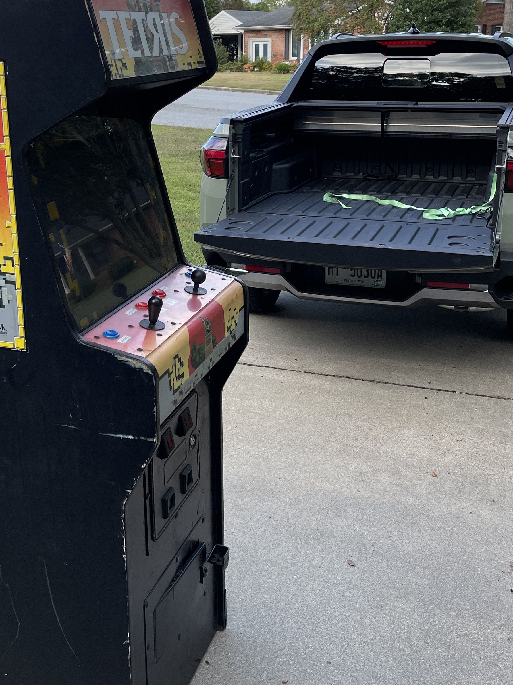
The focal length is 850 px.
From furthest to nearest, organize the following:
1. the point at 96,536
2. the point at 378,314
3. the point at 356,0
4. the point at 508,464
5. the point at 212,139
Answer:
the point at 356,0 → the point at 378,314 → the point at 212,139 → the point at 508,464 → the point at 96,536

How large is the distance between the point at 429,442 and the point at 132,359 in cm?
258

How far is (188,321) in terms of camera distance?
209 centimetres

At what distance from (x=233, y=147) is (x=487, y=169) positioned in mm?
2083

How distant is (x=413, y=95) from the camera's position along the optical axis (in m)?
5.93

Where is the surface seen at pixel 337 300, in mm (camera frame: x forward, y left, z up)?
(4841, -459, 244)

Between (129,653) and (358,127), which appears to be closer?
(129,653)

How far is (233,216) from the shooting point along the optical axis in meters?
5.14

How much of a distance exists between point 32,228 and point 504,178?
327 centimetres

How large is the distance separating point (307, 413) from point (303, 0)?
36171 mm

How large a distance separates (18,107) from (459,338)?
4265mm

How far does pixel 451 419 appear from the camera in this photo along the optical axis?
4385 mm

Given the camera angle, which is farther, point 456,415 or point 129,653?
point 456,415

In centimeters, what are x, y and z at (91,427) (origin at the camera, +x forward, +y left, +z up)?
(193, 37, -19)

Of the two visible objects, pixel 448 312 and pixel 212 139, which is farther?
pixel 448 312

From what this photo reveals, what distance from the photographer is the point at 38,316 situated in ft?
6.18

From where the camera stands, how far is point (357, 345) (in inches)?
214

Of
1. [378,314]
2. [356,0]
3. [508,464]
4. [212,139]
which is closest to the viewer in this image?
[508,464]

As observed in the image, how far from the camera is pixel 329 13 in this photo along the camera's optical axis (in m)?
35.8

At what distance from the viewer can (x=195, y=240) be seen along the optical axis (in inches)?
199

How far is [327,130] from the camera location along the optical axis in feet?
19.4

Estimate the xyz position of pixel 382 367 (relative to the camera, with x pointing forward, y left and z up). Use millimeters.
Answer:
(5083, -741, -139)

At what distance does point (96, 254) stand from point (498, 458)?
8.31ft
